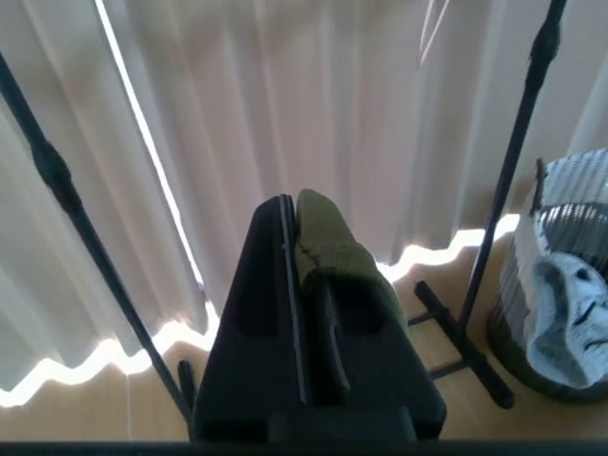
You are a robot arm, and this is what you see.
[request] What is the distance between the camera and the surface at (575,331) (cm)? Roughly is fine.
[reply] I'd say 70 cm.
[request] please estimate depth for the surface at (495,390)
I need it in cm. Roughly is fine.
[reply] That's 103 cm.
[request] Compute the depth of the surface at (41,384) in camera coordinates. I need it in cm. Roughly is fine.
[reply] The surface at (41,384) sits about 108 cm away.
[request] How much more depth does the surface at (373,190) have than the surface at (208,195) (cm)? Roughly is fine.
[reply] 17 cm.
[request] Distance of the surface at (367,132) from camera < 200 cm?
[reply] Yes
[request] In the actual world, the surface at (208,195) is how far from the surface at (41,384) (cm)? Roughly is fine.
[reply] The distance is about 76 cm.
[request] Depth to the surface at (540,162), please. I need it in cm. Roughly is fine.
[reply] 92 cm from the camera.
